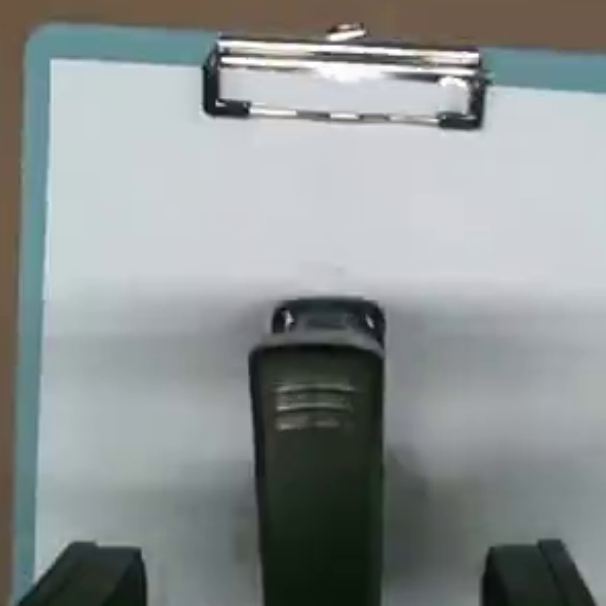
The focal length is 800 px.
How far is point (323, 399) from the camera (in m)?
0.201
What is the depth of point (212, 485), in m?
0.281
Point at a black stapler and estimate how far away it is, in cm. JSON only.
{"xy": [321, 487], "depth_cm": 20.7}
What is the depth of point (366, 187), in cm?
27.5
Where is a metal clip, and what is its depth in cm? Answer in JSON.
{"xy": [348, 81], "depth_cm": 27.1}
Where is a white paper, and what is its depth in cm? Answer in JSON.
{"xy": [161, 218], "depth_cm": 27.5}
